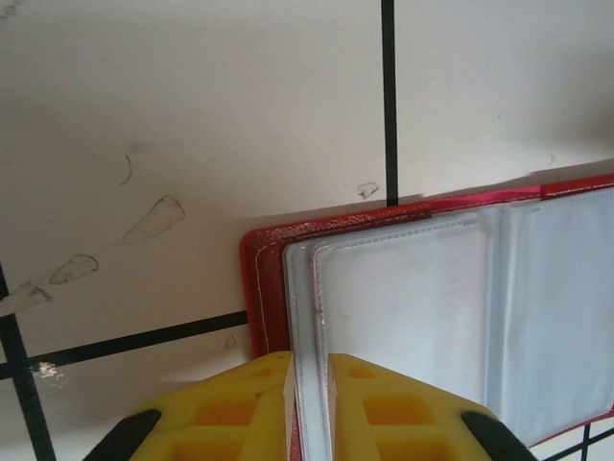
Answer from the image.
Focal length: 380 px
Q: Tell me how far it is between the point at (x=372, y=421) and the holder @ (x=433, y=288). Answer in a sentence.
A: The Euclidean distance from the point at (x=372, y=421) to the holder @ (x=433, y=288) measures 5.4 cm.
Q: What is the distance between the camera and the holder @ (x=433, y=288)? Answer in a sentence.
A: The range from the camera to the holder @ (x=433, y=288) is 11.4 cm.
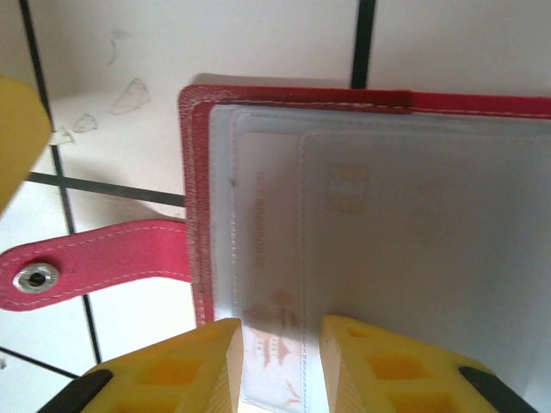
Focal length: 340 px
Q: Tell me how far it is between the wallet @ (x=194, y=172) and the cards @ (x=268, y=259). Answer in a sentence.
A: The Euclidean distance from the wallet @ (x=194, y=172) to the cards @ (x=268, y=259) measures 3.1 cm.
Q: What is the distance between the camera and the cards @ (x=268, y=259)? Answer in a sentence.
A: The range from the camera to the cards @ (x=268, y=259) is 9.0 cm.
